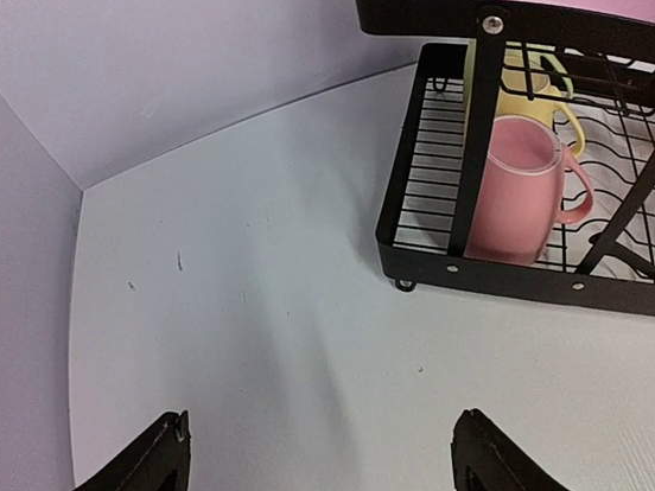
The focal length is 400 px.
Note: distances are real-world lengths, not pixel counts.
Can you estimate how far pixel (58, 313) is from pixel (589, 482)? 0.540 metres
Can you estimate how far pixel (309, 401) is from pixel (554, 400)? 0.193 metres
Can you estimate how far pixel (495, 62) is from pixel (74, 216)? 0.548 metres
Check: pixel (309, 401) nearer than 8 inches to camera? no
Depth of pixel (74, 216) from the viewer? 0.489 metres
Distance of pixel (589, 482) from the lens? 0.222 metres
